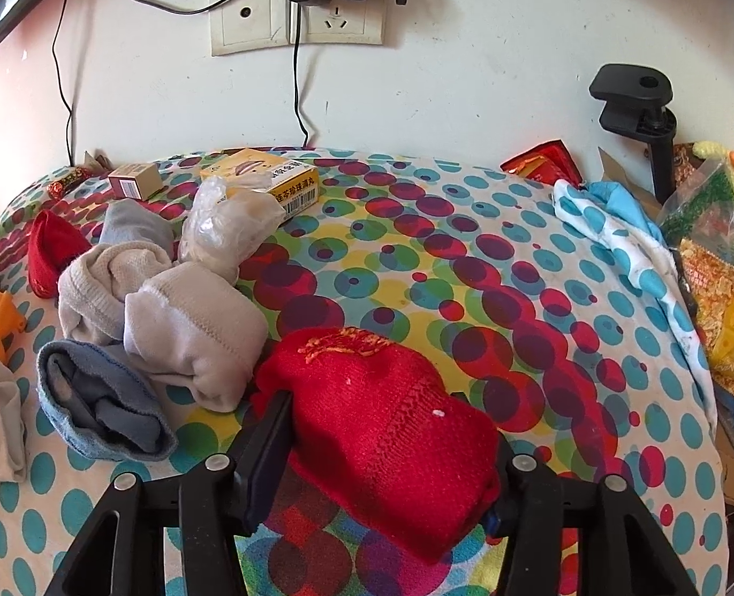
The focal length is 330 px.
farthest of the spot at pixel (x=365, y=491) and the spot at pixel (x=444, y=346) - The spot at pixel (x=444, y=346)
depth reading for the spot at pixel (x=453, y=59) - 23.6 centimetres
the spot at pixel (x=98, y=196) or the spot at pixel (x=101, y=325) in front - The spot at pixel (x=101, y=325)
measured depth of the spot at pixel (x=108, y=170) - 33.0 centimetres
distance from camera to the spot at pixel (x=179, y=482) - 6.6 centimetres
